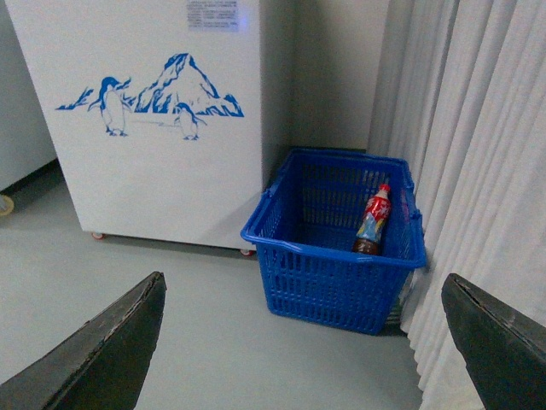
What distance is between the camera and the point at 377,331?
2.336ft

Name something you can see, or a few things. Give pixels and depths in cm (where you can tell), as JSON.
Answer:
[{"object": "drink", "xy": [373, 220], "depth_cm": 82.3}, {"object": "pleated pale curtain", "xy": [477, 171], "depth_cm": 43.6}, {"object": "blue plastic lattice basket", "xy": [333, 257]}]

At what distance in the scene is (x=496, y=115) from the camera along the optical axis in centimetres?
39.3

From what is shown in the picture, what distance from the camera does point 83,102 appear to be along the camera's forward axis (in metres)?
0.72

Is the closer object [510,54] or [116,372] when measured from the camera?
[116,372]

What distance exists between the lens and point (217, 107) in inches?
27.02

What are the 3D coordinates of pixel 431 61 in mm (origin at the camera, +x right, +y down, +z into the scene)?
(296, -276, 632)

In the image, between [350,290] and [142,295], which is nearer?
[142,295]

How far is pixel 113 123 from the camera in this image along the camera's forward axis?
74.7 centimetres

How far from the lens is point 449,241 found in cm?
51.7

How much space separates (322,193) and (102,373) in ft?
2.97

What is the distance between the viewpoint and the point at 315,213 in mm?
985

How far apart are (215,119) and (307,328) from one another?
1.588ft

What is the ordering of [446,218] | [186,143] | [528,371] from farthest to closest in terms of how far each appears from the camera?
[186,143]
[446,218]
[528,371]

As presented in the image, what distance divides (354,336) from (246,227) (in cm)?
32.9

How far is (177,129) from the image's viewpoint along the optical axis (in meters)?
0.73

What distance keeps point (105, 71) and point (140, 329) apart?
2.457 feet

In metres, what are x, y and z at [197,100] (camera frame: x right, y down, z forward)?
(-0.154, -0.221, 0.689)
